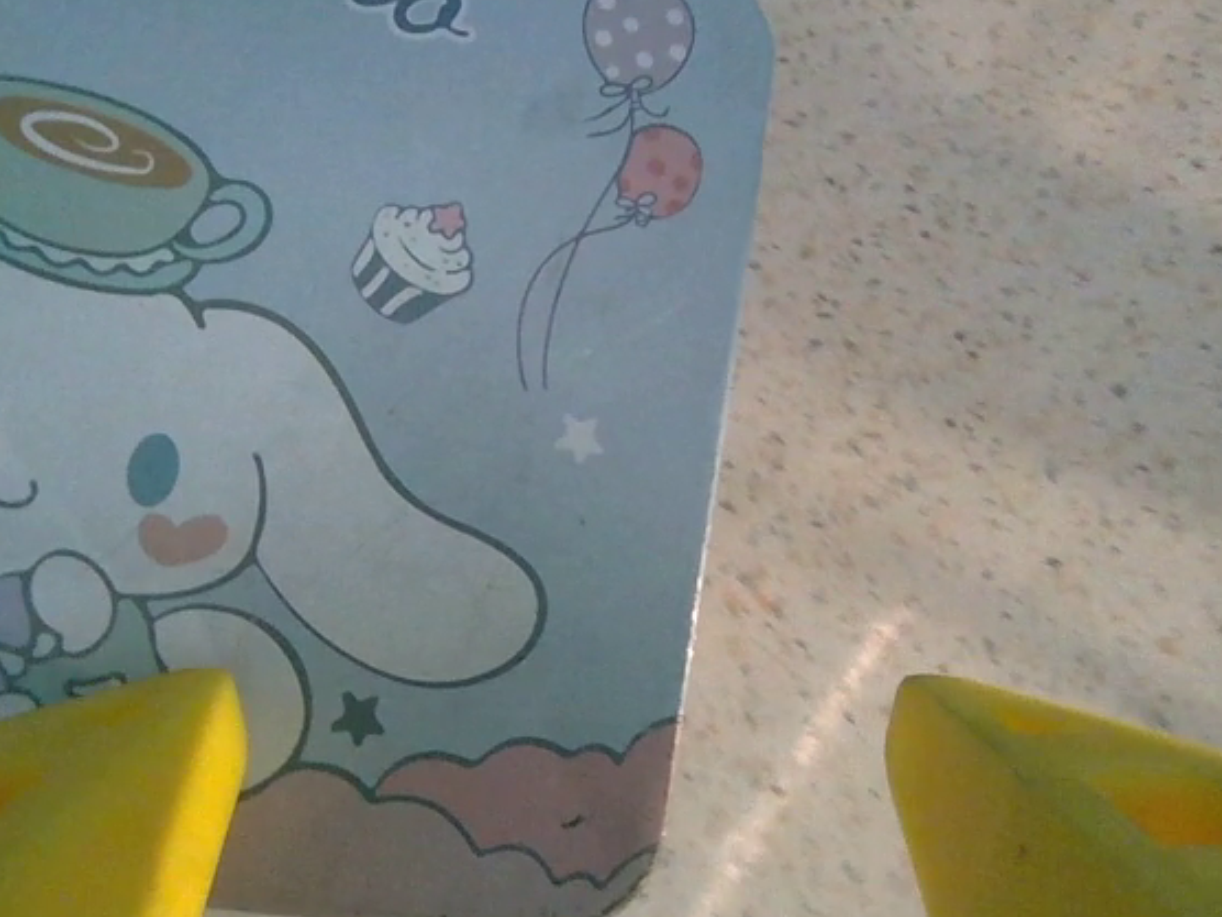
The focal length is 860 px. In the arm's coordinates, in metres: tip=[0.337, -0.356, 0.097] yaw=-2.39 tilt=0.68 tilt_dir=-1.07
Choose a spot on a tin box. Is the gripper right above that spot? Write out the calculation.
Tin box: at (291, 317)
Spot straight below the gripper: (551, 706)
Error right in the picture ≈ -0.032 m
Error up in the picture ≈ 0.045 m
Picture right, in the arm's axes = (cos(yaw), sin(yaw)) = (cos(-2.39), sin(-2.39)) = (-0.731, -0.683)
Picture up, in the arm's axes = (-sin(yaw), cos(yaw)) = (0.683, -0.731)
Move = error right * picture right + error up * picture up = -0.032 * (-0.731, -0.683) + 0.045 * (0.683, -0.731) = (0.054, -0.011) m
Target = tip + move = (0.337, -0.356) + (0.054, -0.011) = (0.391, -0.367) m
Distance to move = sqrt(0.054^2 + (-0.011)^2) = 0.055 m
Lined up (within 0.02 m)? 0.055 >= 0.02, so no
